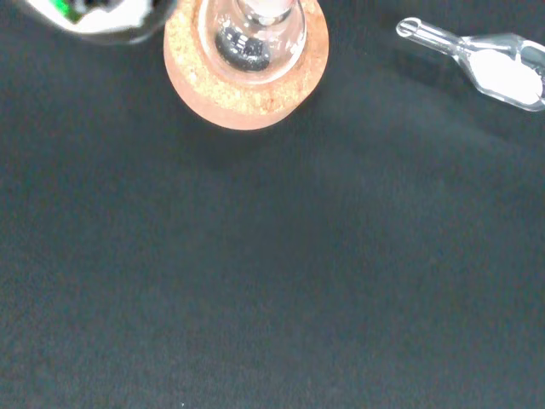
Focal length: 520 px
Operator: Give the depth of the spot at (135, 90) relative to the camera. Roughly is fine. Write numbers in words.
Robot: twenty-six centimetres
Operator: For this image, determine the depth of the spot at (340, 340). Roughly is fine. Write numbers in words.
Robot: twenty-seven centimetres
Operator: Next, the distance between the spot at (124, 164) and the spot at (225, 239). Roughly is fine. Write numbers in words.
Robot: six centimetres
